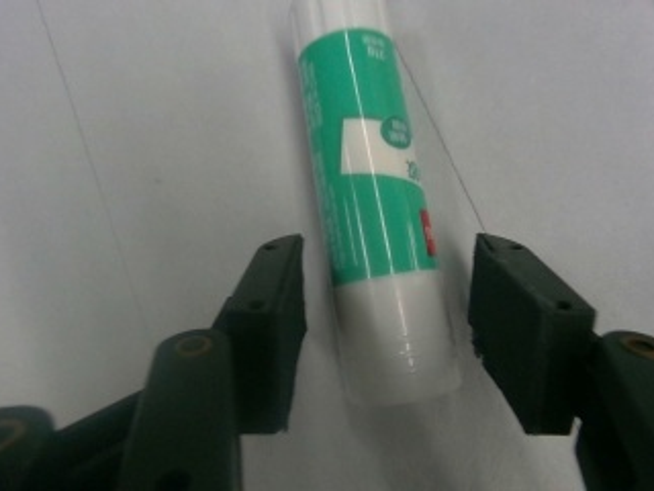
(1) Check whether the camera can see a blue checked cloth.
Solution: Nope
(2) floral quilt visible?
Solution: Nope
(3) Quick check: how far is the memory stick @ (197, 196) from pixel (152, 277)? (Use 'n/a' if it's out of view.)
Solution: n/a
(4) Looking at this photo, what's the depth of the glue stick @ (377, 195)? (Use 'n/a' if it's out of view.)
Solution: Roughly 0.090 m
